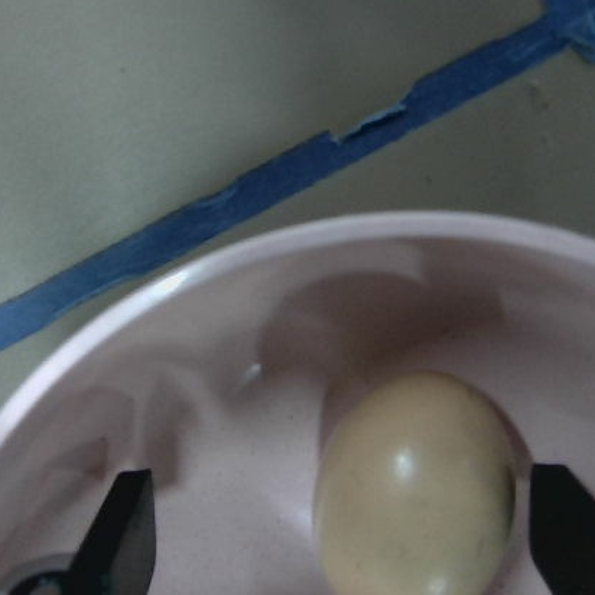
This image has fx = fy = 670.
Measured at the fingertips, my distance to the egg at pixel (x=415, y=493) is 1.1 inches.
